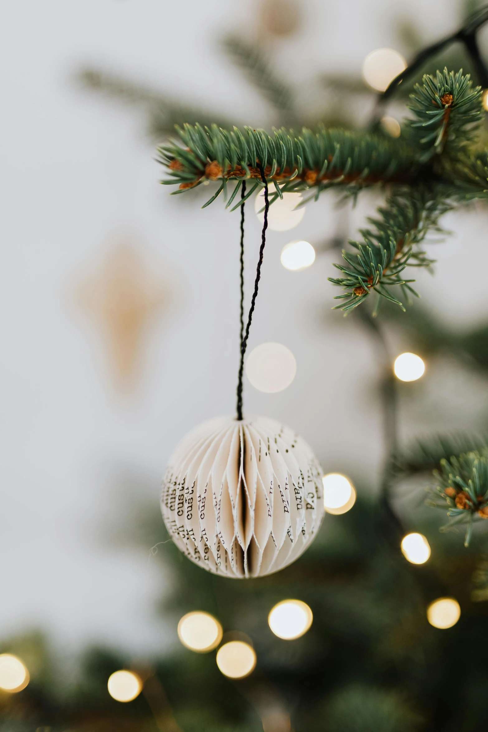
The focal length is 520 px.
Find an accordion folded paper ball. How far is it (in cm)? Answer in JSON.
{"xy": [243, 497], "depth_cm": 21.1}
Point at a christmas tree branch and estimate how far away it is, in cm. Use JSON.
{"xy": [286, 159], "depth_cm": 17.9}
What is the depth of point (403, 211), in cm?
20.5
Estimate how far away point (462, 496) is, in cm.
17.5
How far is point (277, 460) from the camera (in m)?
0.21
